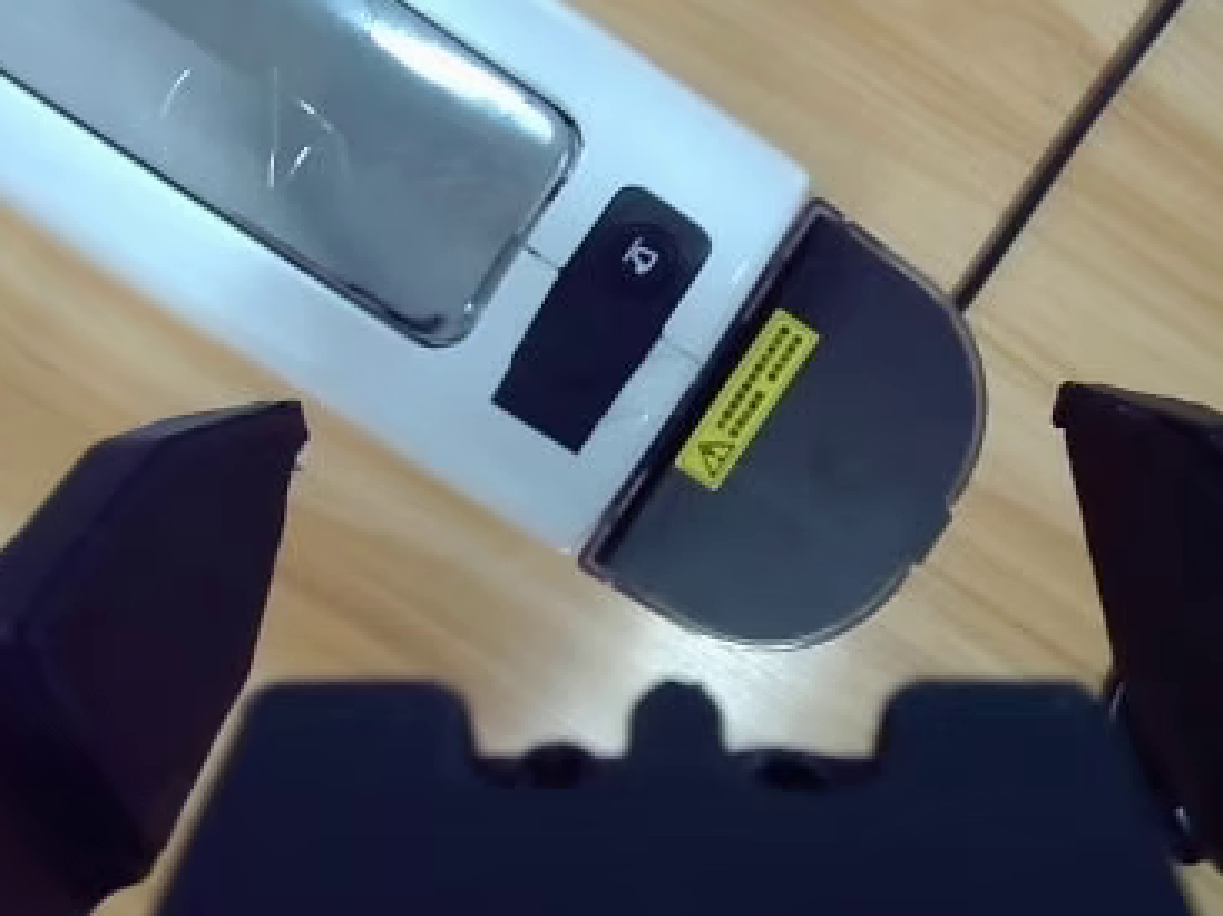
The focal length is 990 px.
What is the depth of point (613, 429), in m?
0.18
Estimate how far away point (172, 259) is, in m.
0.19
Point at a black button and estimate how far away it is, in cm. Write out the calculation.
Position in the image: (636, 262)
Endpoints: (532, 427), (669, 208)
Span in the image = √((669 - 532)² + (427 - 208)²) = 258 px
Real span ≈ 4.7 cm
Distance = focal length × real span / span in the image = 990 × 4.7 / 258 = 18.0 cm
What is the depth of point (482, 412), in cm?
18.7
